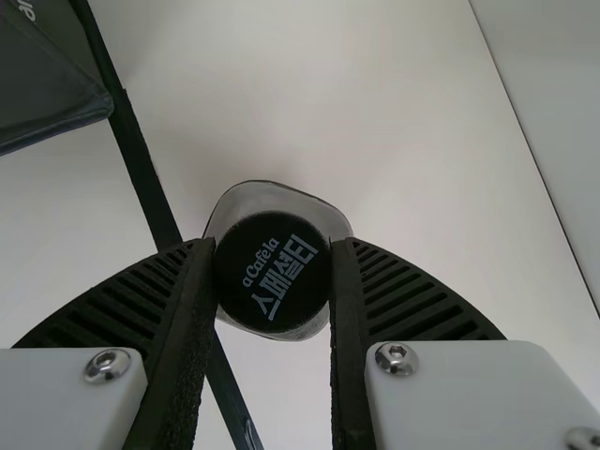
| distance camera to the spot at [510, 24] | 0.29 m |
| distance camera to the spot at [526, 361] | 0.06 m |
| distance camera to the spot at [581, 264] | 0.31 m |
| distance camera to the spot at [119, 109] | 0.27 m |
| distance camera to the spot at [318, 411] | 0.28 m |
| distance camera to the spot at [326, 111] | 0.30 m |
